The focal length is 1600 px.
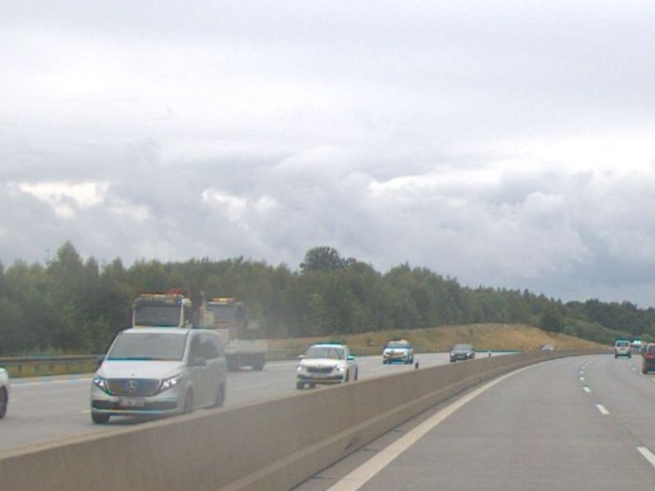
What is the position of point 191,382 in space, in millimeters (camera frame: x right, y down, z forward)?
(-2829, 2738, 34397)

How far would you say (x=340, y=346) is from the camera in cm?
5940

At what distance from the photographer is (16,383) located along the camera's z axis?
35.2 metres

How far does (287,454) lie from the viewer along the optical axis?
1685 cm

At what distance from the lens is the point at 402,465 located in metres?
20.3

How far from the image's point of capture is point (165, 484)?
449 inches

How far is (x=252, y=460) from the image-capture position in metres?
14.8

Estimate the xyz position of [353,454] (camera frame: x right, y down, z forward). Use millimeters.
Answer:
(351, 2713, 21941)

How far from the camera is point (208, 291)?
74.6 meters

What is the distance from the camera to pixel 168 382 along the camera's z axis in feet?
113

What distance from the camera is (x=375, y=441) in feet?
80.7
